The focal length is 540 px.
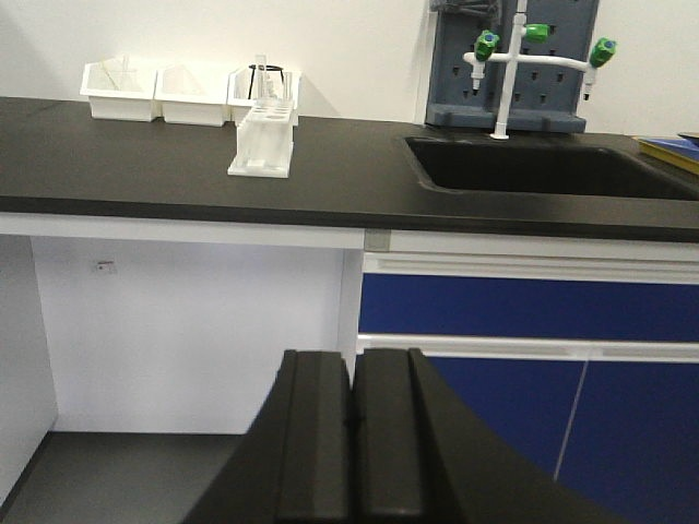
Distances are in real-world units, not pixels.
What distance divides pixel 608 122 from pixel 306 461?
1656 mm

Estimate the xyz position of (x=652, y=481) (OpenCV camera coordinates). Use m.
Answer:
(0.564, 0.441, 1.016)

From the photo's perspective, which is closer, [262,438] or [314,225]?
[262,438]

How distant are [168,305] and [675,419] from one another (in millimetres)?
1023

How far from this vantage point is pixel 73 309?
3.950 ft

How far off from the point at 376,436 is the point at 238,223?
702 millimetres

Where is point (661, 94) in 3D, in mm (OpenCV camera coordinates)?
(855, -415, 1497)

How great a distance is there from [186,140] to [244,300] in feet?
1.212

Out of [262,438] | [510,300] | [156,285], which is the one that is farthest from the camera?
[156,285]

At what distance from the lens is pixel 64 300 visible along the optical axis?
1195 millimetres

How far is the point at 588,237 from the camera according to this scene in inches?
31.58

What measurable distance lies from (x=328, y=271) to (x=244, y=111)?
406 mm

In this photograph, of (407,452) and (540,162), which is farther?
(540,162)

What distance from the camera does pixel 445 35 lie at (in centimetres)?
136.2

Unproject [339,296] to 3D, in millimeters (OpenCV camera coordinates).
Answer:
(-23, 116, 1222)

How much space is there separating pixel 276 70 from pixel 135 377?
0.790 m

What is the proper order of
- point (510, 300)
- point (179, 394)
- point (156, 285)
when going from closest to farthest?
point (510, 300) < point (156, 285) < point (179, 394)

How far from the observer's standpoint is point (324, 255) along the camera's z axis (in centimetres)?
119.1

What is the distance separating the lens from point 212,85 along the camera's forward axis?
140.0 centimetres

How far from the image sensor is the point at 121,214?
0.751 m

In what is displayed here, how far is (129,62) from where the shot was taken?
1375mm

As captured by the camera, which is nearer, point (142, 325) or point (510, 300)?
point (510, 300)

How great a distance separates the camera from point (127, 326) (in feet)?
4.022
